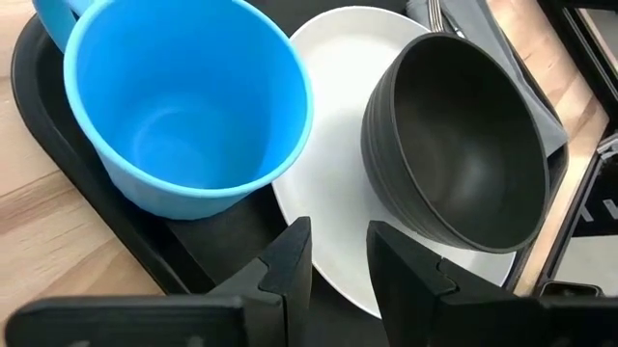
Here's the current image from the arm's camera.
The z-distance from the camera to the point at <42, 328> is 3.6 cm.
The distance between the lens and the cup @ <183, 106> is 18.3 cm.
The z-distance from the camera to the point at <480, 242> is 20.0 cm.
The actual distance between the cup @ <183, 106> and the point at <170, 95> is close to 1.0 cm.
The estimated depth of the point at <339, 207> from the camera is 22.5 cm.
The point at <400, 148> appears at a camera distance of 16.3 cm.
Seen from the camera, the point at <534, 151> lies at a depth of 23.2 cm.
